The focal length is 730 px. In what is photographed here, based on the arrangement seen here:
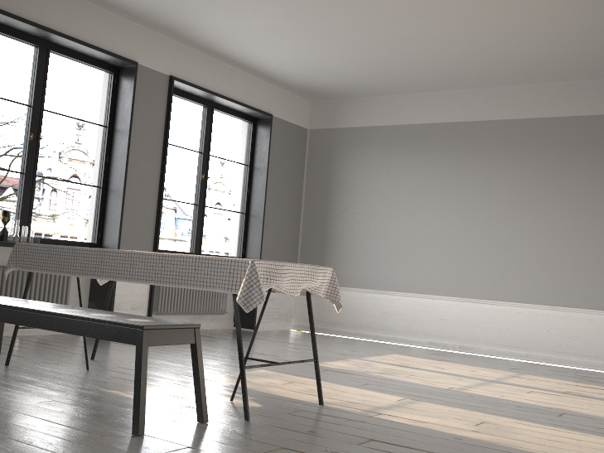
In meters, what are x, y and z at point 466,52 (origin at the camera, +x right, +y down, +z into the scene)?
(1.60, -1.70, 7.17)

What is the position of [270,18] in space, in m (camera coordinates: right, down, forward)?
(-0.29, -1.88, 6.57)

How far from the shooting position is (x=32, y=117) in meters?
6.24

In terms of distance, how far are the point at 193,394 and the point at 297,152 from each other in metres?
5.62

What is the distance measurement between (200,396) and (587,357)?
5.36 m

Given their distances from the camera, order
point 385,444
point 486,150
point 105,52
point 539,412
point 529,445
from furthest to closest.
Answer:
point 486,150, point 105,52, point 539,412, point 529,445, point 385,444

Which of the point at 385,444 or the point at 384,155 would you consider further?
the point at 384,155

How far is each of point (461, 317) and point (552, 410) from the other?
11.8 feet

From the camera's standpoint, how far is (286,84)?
886 cm

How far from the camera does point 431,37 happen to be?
6797 millimetres

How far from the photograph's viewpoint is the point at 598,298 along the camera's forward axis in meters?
7.59

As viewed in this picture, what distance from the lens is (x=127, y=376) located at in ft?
15.2

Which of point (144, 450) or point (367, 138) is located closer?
point (144, 450)

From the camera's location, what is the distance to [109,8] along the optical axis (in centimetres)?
660

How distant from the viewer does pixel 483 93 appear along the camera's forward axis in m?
8.43

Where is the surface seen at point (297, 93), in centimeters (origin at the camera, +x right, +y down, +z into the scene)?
(-6, -170, 932)

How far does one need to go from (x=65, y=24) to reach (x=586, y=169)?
537 centimetres

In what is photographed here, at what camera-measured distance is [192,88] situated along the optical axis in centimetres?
769

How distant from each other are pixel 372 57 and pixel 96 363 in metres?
4.24

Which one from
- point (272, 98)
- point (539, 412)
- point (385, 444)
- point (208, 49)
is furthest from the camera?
point (272, 98)

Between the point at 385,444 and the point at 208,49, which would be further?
the point at 208,49

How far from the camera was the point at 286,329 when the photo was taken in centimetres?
931

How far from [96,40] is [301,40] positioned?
1.96 meters
